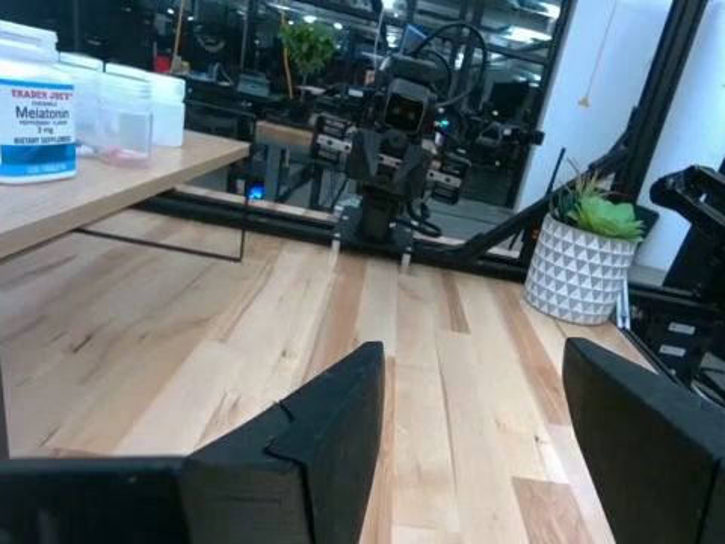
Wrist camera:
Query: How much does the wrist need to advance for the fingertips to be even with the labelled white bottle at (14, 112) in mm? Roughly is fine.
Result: Roughly 176 mm
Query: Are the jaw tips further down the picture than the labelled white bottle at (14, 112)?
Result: Yes
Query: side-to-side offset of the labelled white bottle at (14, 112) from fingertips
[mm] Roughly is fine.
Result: 232 mm to the left
